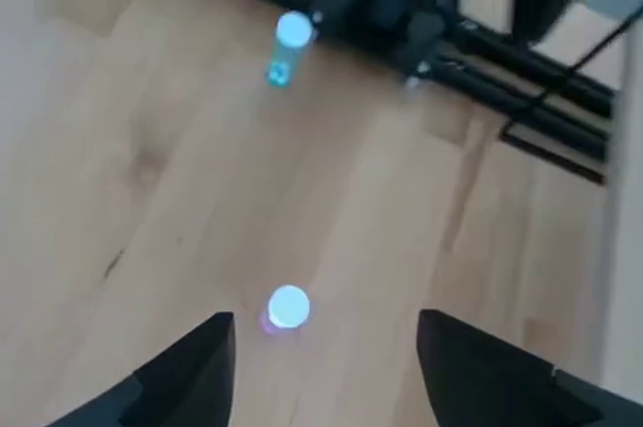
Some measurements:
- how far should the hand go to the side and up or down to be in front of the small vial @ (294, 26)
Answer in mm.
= left: 5; up: 95
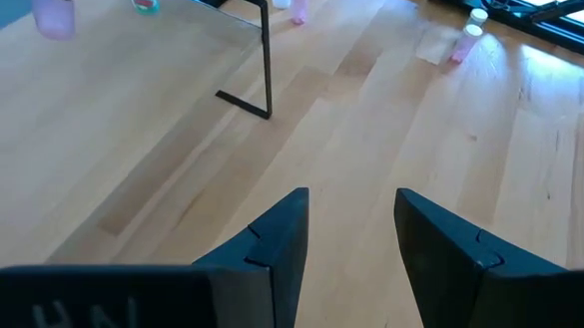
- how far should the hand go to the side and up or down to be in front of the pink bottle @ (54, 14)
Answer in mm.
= left: 206; up: 70
